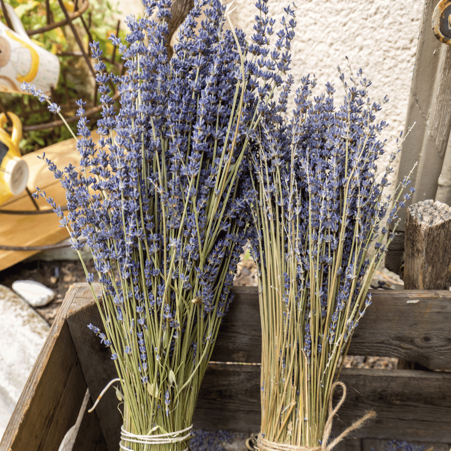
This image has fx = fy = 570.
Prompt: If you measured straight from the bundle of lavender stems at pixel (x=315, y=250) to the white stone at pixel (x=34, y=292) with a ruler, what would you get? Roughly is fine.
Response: 21 in.

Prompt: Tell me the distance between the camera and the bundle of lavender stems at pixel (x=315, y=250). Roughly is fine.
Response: 19 in.

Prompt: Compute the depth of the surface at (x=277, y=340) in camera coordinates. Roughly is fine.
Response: 19 in.

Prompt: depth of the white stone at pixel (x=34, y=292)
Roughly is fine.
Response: 33 in.

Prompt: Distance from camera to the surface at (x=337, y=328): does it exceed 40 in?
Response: No.

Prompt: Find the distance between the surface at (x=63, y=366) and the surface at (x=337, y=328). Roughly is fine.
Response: 10 in.

